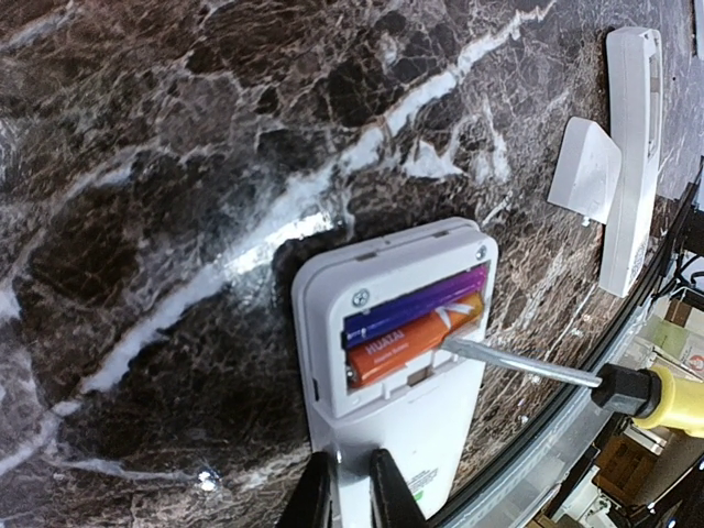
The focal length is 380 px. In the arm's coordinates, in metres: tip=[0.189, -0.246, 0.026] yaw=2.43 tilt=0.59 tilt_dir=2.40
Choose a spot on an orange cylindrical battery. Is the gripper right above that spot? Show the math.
Orange cylindrical battery: pixel (372, 360)
Where the gripper would land: (351, 465)
Error right in the image ≈ 0.006 m
Error up in the image ≈ 0.036 m
Image right, in the arm's axes = (cos(yaw), sin(yaw)) = (cos(2.43), sin(2.43)) = (-0.757, 0.653)
Image up, in the arm's axes = (-sin(yaw), cos(yaw)) = (-0.653, -0.757)
Move = error right × image right + error up × image up = 0.006 × (-0.757, 0.653) + 0.036 × (-0.653, -0.757) = (-0.028, -0.023) m
New position = tip + move = (0.189, -0.246) + (-0.028, -0.023) = (0.161, -0.269) m
Length of the move = √((-0.028)² + (-0.023)²) = 0.036 m
Lined up (within 0.02 m)? 0.036 ≥ 0.02, so no
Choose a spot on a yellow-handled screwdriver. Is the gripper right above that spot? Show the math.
Yellow-handled screwdriver: pixel (658, 398)
Where the gripper would land: (351, 465)
Error right in the image ≈ 0.066 m
Error up in the image ≈ 0.021 m
Image right, in the arm's axes = (cos(yaw), sin(yaw)) = (cos(2.43), sin(2.43)) = (-0.757, 0.653)
Image up, in the arm's axes = (-sin(yaw), cos(yaw)) = (-0.653, -0.757)
Move = error right × image right + error up × image up = 0.066 × (-0.757, 0.653) + 0.021 × (-0.653, -0.757) = (-0.064, 0.027) m
New position = tip + move = (0.189, -0.246) + (-0.064, 0.027) = (0.125, -0.219) m
Length of the move = √((-0.064)² + 0.027²) = 0.069 m
Lined up (within 0.02 m)? 0.069 ≥ 0.02, so no
